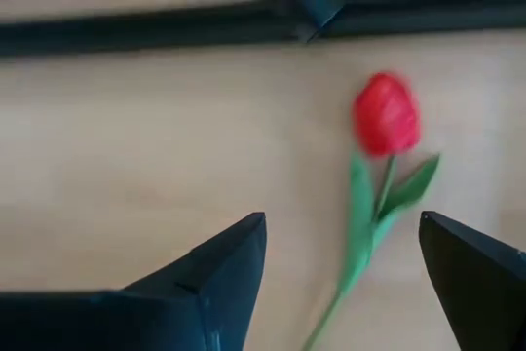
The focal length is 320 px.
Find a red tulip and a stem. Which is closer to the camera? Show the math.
Red tulip: pixel (386, 113), depth: about 19.2 cm
Stem: pixel (391, 169), depth: about 21.5 cm
Depths: 19.2 < 21.5
Closer to the camera: red tulip
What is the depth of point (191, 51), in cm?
22.0
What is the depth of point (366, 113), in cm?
19.4
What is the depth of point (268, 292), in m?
0.256
